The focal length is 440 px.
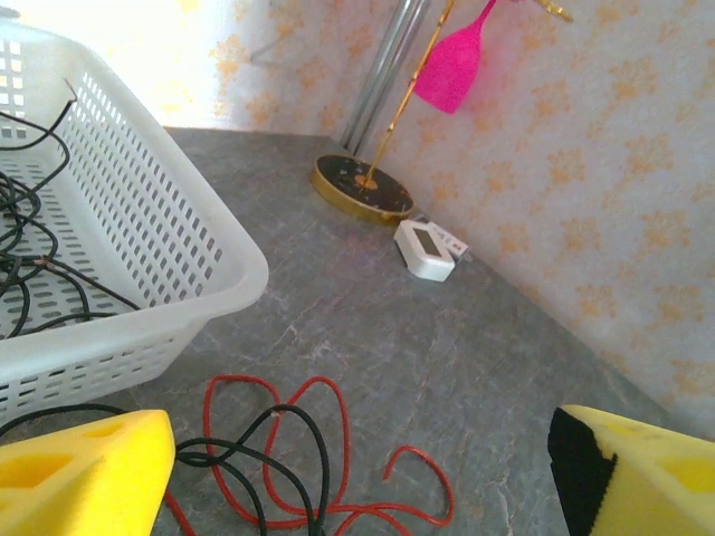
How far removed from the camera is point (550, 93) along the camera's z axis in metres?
0.591

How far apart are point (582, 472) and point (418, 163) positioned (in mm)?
702

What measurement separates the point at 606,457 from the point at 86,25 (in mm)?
554

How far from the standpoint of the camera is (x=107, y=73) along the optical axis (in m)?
0.358

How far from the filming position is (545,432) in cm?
39.8

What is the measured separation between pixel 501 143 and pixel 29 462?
67.1cm

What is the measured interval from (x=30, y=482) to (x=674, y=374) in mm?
670

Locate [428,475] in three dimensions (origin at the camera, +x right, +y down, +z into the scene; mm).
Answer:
(54, 147, 312)

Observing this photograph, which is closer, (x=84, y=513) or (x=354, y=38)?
(x=84, y=513)

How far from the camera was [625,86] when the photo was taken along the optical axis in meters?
0.535

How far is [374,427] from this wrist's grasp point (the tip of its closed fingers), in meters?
0.247

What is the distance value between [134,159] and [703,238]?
1.980ft

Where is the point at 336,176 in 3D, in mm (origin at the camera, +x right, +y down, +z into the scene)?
(-21, -126, 601)

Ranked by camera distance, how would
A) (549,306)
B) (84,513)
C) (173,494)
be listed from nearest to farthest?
(84,513), (173,494), (549,306)

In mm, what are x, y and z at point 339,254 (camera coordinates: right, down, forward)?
(-14, -17, 490)

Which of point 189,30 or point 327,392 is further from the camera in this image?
point 189,30

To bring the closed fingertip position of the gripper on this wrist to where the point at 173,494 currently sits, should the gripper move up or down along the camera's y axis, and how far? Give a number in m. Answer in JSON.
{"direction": "down", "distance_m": 0.087}

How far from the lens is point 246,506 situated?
246 millimetres

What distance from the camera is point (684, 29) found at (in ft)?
1.610

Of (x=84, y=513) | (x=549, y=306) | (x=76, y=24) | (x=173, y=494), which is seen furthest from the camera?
(x=549, y=306)

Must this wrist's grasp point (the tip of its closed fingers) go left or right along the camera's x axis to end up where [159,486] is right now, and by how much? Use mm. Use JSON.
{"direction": "left", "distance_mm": 41}

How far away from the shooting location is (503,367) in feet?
1.480

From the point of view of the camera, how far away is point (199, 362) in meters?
0.306

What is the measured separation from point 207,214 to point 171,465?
0.198 meters

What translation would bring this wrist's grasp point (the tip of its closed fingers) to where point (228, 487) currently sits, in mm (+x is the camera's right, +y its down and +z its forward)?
(-72, 90, 156)

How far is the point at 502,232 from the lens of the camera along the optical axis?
66.9cm

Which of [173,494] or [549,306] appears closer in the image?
[173,494]
